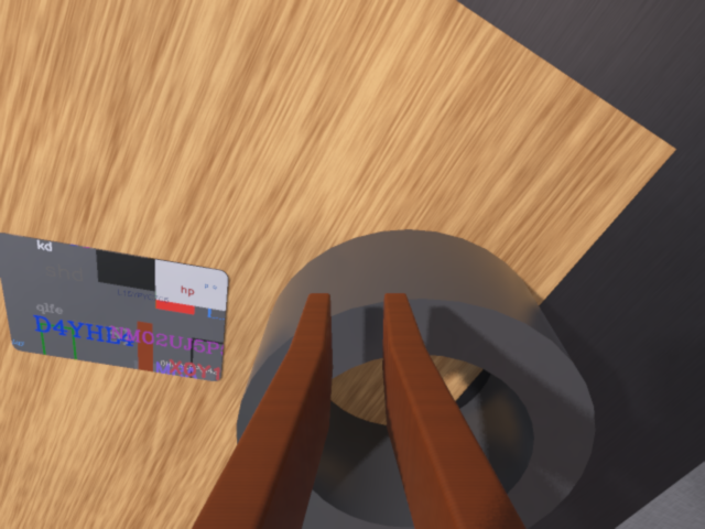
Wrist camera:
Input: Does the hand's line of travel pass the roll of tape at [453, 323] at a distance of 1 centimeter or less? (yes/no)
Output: No.
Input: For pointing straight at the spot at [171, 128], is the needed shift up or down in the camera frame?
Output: Up.
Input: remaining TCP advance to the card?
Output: Around 6.4 centimeters.
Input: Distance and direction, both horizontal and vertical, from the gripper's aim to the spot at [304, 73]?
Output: 1.6 centimeters to the left / 5.2 centimeters up.
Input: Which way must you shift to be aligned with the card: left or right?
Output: Left.
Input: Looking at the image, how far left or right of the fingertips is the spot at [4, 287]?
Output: 13.6 centimeters to the left.
